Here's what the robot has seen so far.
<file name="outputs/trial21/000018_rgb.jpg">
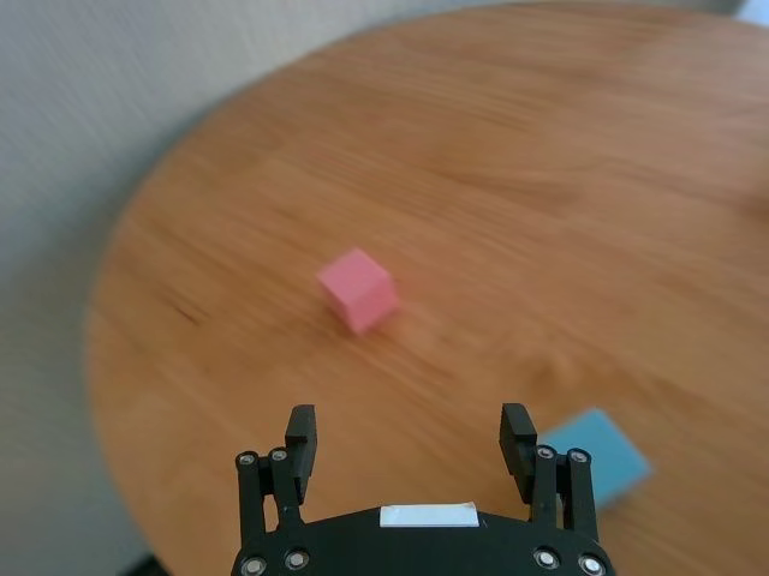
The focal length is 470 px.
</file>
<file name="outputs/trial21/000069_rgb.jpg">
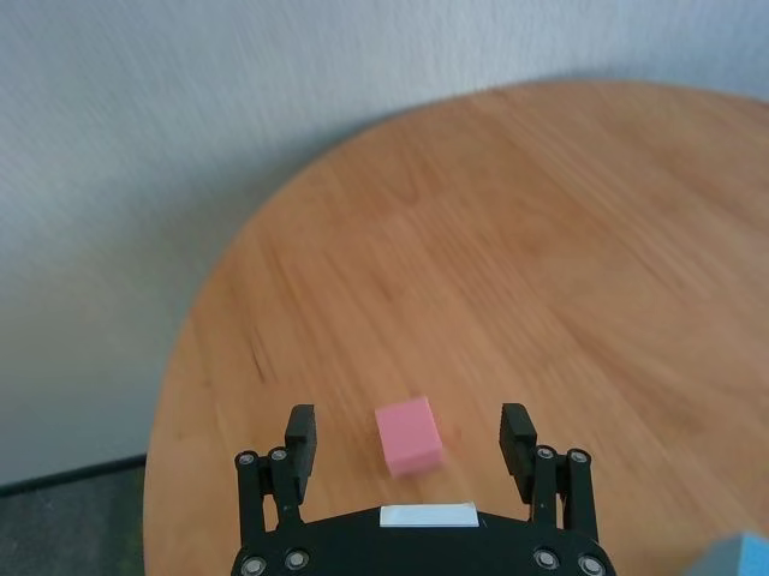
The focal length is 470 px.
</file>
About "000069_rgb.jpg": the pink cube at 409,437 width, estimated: 31 millimeters
